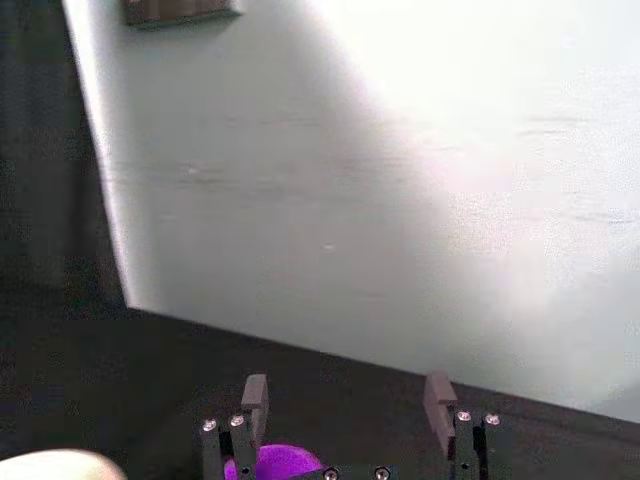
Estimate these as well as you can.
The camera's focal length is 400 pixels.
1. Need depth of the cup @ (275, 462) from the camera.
Its depth is about 24.3 centimetres.
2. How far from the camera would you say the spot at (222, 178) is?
I'd estimate 83.3 centimetres.
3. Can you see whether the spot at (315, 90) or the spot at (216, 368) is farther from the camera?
The spot at (315, 90), I'd say.
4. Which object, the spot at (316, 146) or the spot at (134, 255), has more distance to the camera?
The spot at (134, 255), it's more distant.
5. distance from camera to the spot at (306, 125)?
About 72.9 centimetres.
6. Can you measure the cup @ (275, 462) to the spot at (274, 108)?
I'd say 63.8 centimetres.
